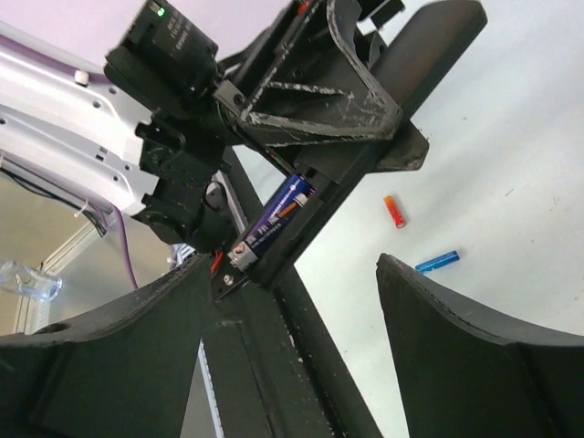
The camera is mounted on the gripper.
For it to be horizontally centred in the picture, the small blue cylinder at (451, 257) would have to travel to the left.
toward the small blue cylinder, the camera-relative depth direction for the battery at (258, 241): farther
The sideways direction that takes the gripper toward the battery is left.
